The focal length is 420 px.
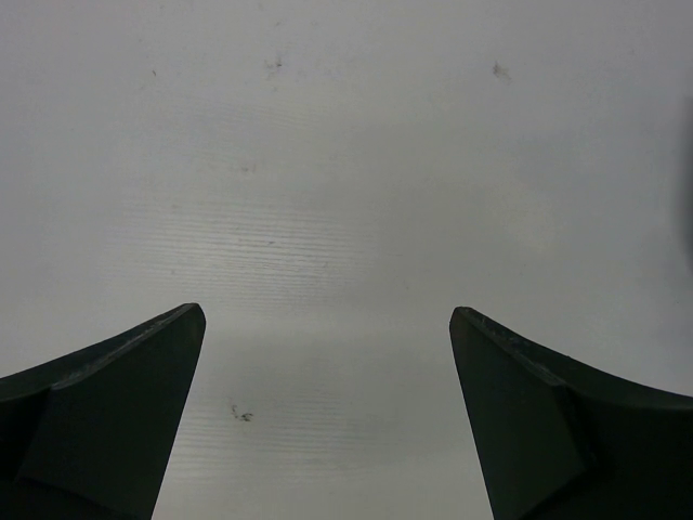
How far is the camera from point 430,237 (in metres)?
0.344

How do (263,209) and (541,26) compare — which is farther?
(541,26)

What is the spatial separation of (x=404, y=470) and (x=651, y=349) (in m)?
0.243

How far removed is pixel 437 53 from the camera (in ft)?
1.181

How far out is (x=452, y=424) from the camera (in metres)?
0.333

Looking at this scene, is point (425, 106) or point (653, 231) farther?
point (653, 231)

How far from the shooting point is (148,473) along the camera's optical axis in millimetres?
110

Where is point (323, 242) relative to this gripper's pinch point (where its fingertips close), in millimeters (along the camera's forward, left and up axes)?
(180, 9, 36)

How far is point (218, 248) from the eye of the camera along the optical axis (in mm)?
317

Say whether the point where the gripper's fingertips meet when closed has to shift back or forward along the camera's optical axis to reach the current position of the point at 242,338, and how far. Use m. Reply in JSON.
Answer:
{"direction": "forward", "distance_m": 0.164}

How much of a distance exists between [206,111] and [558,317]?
332 mm

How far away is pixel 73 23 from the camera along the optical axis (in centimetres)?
31.4

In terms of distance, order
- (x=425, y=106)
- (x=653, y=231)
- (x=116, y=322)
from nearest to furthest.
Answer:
(x=116, y=322) → (x=425, y=106) → (x=653, y=231)

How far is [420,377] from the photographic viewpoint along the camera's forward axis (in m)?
0.332

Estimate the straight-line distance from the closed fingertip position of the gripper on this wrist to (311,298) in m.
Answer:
0.176

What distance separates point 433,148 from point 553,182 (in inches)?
4.42

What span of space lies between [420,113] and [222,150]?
0.164 m

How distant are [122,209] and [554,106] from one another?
37.0 centimetres

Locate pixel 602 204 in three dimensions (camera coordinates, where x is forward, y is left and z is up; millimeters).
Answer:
(373, -232, 56)

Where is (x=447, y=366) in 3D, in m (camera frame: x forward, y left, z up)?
(0.336, -0.084, -0.079)

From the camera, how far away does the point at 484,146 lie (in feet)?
1.177

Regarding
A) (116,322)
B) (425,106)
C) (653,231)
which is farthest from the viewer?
(653,231)

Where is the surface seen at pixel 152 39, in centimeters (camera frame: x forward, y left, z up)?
(32.2, 14.6, 17.5)

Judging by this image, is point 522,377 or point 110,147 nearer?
point 522,377

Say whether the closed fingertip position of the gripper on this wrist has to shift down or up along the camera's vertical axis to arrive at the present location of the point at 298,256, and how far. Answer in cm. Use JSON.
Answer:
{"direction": "up", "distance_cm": 2.5}

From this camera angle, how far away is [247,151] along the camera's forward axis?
32.6 centimetres

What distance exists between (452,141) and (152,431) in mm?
319
